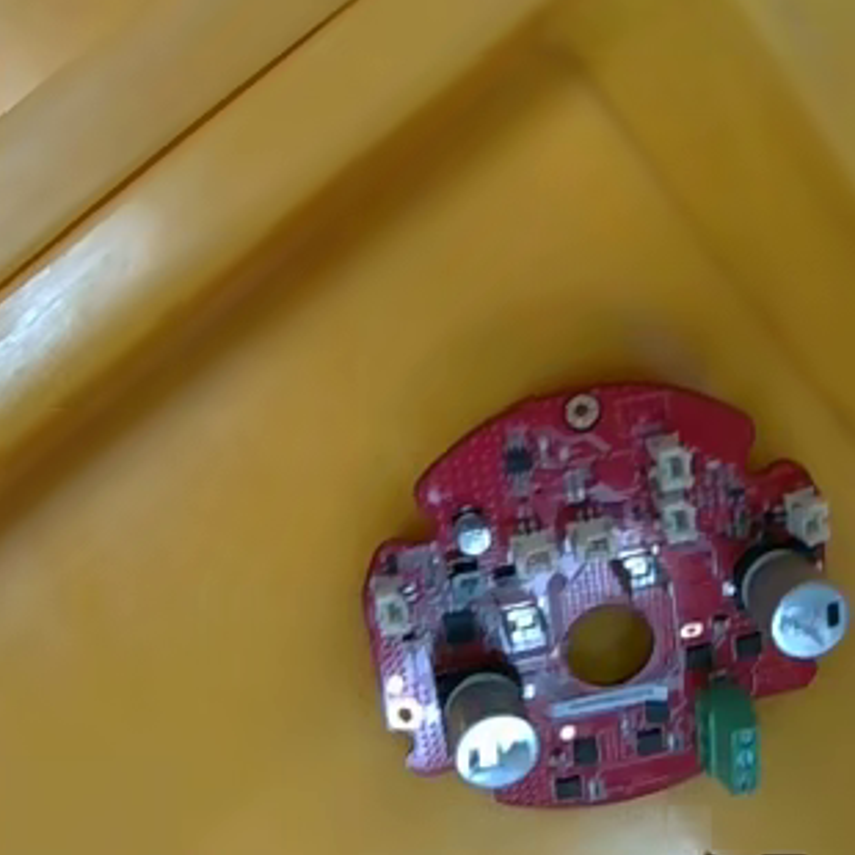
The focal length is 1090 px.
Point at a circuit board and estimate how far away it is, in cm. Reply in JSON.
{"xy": [657, 514], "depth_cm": 20.5}
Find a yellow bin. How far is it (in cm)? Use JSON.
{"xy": [139, 508], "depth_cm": 20.4}
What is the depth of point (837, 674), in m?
0.230
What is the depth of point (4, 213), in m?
0.133
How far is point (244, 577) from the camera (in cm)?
20.9
